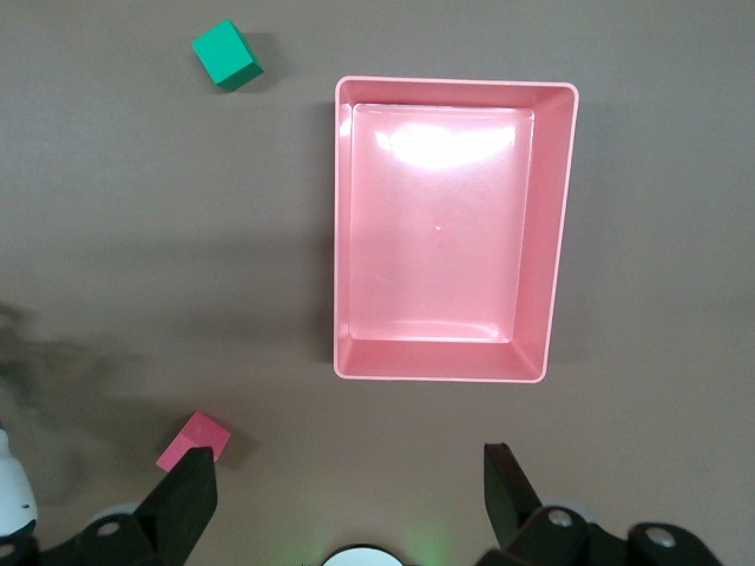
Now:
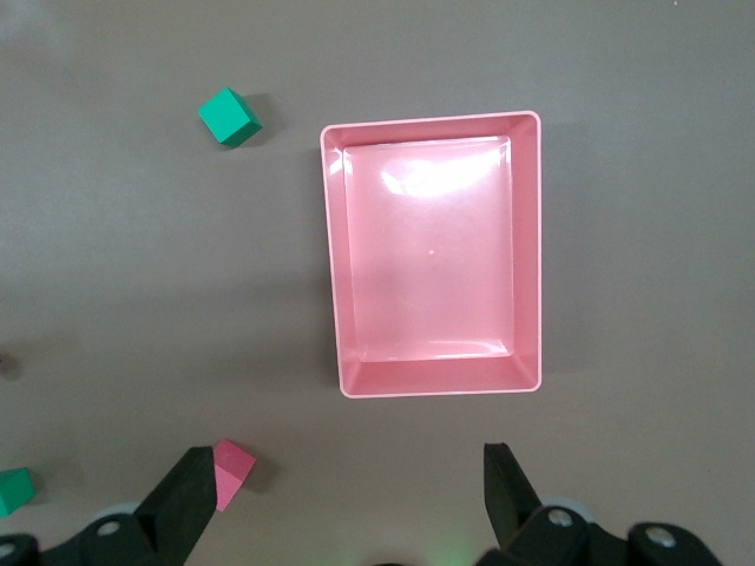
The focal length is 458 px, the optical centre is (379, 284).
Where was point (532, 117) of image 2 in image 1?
[570, 90]
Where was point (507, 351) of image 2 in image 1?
[506, 338]
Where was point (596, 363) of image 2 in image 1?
[594, 356]
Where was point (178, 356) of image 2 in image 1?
[151, 320]
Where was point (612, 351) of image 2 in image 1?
[611, 345]
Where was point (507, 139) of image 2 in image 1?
[532, 114]
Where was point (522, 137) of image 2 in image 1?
[550, 112]
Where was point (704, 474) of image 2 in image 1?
[683, 470]
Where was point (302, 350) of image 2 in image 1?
[290, 322]
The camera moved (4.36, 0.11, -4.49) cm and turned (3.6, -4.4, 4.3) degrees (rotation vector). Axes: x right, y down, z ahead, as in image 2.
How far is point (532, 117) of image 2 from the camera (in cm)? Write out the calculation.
Match in image 1: (570, 90)
Lens distortion: small
Corrected for the turn = (570, 90) rotated by (-3.6, 4.4, -4.3) degrees = (593, 102)
Shift in x = 593 - 532 = 61 px
Pixels from centre = 593 - 379 = 214 px
Depth = (focal length * move right - pixels from centre * move ahead) / shift = (458 * 4.36 - 214 * (-4.49)) / 61 = (1996.88 - (-960.86)) / 61 = 2957.74 / 61 = 48.5 cm
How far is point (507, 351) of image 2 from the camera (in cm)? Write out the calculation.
Match in image 1: (506, 338)
Lens distortion: small
Corrected for the turn = (506, 338) rotated by (-3.6, 4.4, -4.3) degrees = (551, 358)
Shift in x = 551 - 507 = 44 px
Pixels from centre = 551 - 379 = 172 px
Depth = (focal length * move right - pixels from centre * move ahead) / shift = (458 * 4.36 - 172 * (-4.49)) / 44 = (1996.88 - (-772.28)) / 44 = 2769.16 / 44 = 62.9 cm
